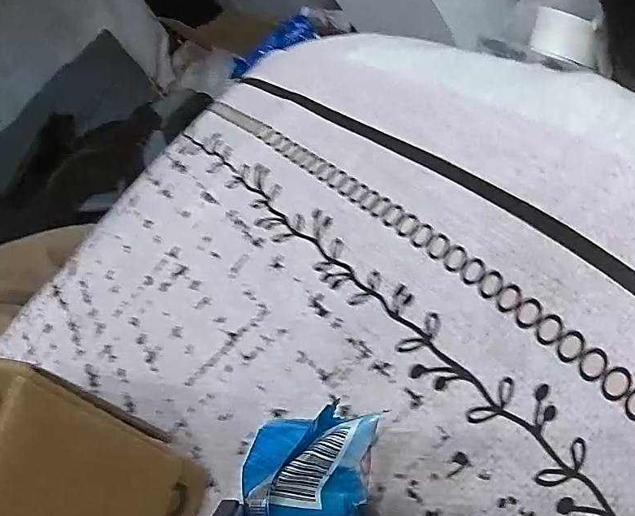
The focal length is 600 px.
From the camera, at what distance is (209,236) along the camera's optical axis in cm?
35.1

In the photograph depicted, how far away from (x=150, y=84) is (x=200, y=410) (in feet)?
5.56

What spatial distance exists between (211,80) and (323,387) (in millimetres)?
1534

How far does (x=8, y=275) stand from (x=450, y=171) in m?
0.73

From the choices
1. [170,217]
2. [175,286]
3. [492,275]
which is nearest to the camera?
[492,275]

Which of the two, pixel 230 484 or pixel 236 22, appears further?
pixel 236 22

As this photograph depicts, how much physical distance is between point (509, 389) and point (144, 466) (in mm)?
129

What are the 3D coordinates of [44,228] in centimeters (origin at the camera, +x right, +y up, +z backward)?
(-62.5, 8.6, -130.2)

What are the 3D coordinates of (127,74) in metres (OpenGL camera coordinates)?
(-0.570, 0.583, -1.752)

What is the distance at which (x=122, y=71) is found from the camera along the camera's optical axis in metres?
1.75

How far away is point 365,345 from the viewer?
23.9cm

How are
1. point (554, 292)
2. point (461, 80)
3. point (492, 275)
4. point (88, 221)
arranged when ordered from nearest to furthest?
point (554, 292) < point (492, 275) < point (461, 80) < point (88, 221)

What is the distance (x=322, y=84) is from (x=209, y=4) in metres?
1.51

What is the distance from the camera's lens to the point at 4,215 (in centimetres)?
141.9

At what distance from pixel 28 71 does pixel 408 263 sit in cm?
179.3

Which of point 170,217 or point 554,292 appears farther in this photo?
point 170,217

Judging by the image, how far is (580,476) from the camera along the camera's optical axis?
0.16 m

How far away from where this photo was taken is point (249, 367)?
26.7cm

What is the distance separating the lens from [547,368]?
0.19 metres

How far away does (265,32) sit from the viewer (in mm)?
1415

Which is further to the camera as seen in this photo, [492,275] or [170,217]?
[170,217]

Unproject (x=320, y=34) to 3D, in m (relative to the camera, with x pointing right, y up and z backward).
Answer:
(0.007, 0.408, -1.051)

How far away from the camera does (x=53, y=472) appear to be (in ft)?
0.55
